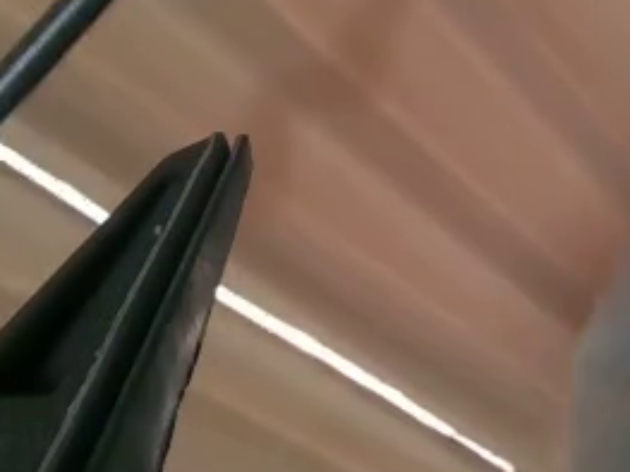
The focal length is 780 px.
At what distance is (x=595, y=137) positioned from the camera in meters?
0.981

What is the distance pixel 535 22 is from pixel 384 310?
0.391 meters

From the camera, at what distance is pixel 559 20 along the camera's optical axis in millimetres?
894

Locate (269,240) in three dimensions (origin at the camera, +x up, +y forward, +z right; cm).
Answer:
(-0.3, 87.5, -4.7)

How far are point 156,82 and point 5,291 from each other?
0.789 ft

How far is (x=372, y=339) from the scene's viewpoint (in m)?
0.962

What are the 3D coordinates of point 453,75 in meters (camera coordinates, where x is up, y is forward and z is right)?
(0.180, 0.856, 0.152)

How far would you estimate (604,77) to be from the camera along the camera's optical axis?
0.949m

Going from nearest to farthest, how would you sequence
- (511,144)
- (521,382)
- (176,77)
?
(176,77) → (511,144) → (521,382)

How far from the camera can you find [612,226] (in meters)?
1.027

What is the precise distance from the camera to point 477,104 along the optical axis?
0.879 metres

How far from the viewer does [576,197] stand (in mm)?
974

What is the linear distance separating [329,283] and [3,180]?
1.148 feet

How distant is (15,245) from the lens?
0.773 meters

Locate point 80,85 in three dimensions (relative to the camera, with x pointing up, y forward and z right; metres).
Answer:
(0.139, 0.754, -0.208)

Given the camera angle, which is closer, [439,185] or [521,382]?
[439,185]

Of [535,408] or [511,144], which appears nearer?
[511,144]

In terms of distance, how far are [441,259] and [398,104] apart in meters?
0.204

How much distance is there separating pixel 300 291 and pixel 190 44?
0.971 ft

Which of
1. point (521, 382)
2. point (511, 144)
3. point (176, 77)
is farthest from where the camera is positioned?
point (521, 382)

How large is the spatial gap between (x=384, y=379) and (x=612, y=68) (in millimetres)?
487

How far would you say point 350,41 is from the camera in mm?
816
